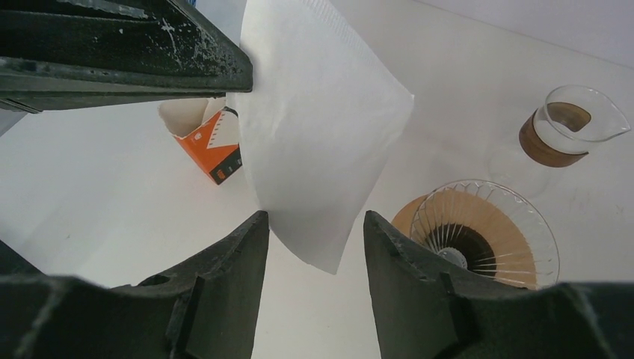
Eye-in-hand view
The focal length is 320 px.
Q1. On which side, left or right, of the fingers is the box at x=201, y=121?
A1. Left

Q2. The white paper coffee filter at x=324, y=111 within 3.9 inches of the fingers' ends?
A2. Yes

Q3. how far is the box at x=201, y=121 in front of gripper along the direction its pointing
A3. Approximately 7.9 inches

